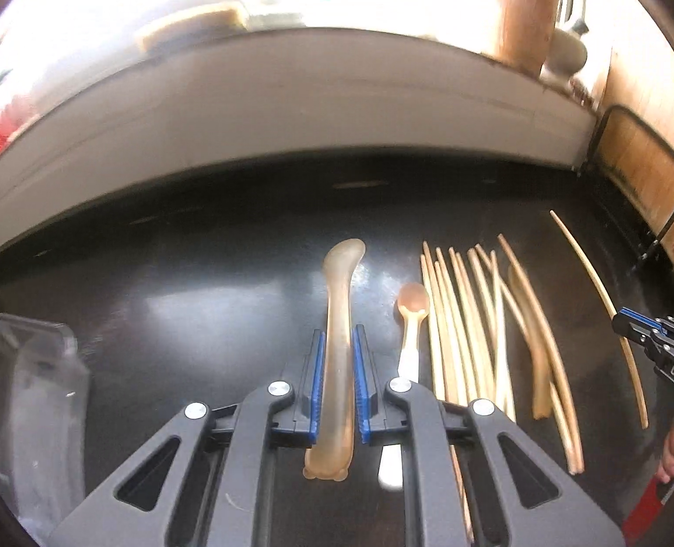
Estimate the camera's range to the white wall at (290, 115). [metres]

0.229 metres

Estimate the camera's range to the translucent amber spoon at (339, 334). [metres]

0.123 metres

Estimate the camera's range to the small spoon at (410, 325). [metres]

0.189 metres

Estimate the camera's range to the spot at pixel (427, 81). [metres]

0.220 metres

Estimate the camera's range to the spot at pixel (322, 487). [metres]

0.123 metres

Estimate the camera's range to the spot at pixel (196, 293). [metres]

0.203 metres

